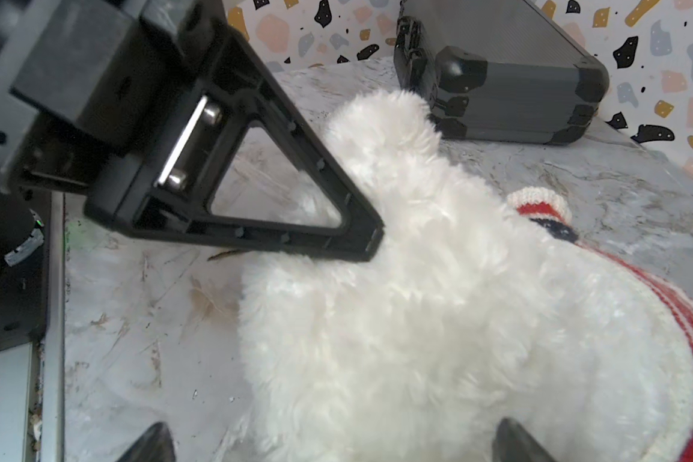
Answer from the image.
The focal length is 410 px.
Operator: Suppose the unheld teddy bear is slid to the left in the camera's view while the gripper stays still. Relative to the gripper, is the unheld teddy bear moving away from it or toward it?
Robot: toward it
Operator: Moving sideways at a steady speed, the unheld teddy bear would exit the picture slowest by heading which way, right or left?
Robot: left
